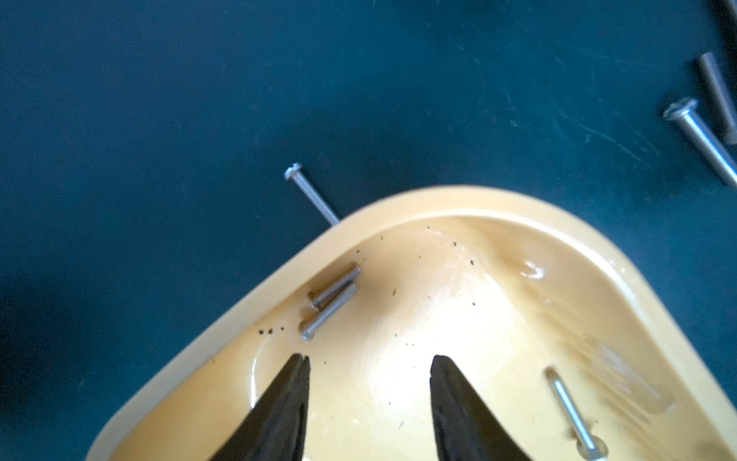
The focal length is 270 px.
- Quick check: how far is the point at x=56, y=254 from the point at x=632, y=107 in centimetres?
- around 27.4 cm
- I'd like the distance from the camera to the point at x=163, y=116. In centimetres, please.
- around 12.2 cm
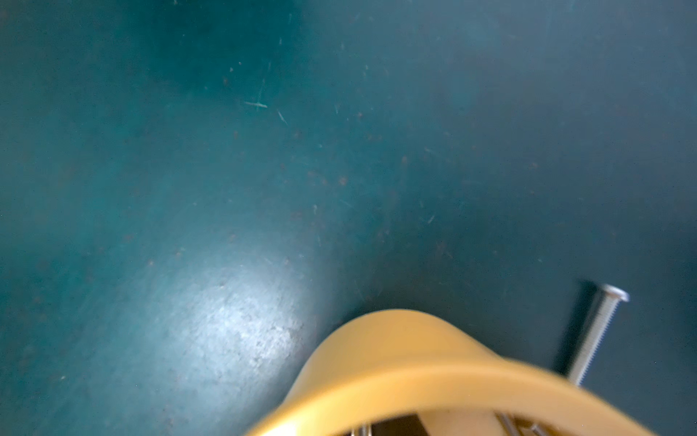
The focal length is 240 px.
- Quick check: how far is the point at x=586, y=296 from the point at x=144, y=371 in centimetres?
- around 18.6 cm
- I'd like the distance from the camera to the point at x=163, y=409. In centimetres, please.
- around 10.0 cm
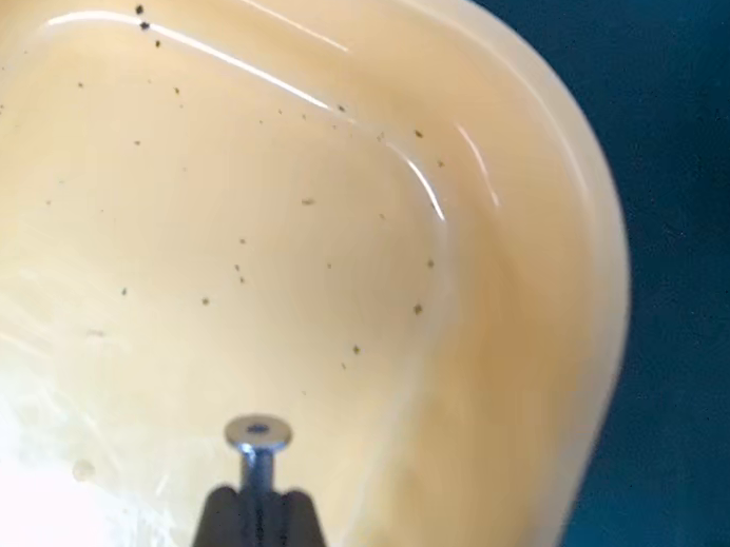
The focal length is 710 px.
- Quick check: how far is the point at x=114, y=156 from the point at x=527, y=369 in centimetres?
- around 11.1 cm
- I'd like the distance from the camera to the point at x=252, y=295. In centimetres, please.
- around 18.7 cm
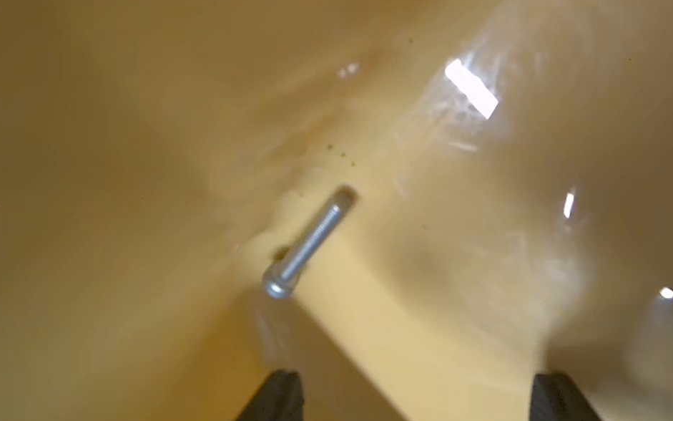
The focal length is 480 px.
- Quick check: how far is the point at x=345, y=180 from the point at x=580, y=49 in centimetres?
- around 5.2 cm
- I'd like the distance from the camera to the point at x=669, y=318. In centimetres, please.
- around 8.6 cm
